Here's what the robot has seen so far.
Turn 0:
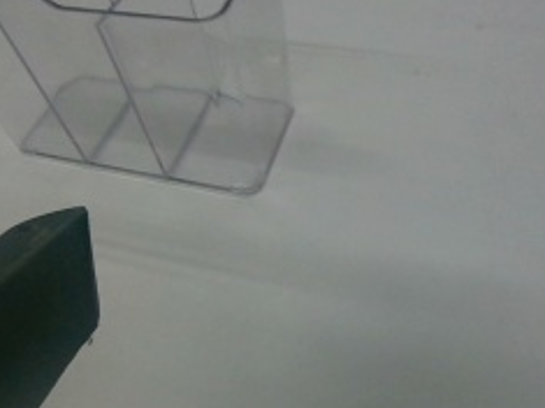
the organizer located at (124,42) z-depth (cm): 17
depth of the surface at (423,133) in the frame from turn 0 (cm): 23
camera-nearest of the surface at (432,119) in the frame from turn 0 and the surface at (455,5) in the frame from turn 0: surface at (432,119) in the frame from turn 0
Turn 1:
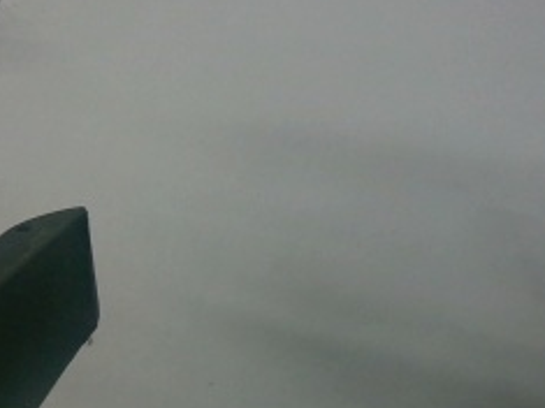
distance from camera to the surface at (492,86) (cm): 15
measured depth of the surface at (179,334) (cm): 14
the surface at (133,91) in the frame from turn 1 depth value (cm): 18
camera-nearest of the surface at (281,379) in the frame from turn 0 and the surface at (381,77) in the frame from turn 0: surface at (281,379) in the frame from turn 0
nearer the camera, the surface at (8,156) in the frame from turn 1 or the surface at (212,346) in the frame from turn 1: surface at (212,346) in the frame from turn 1
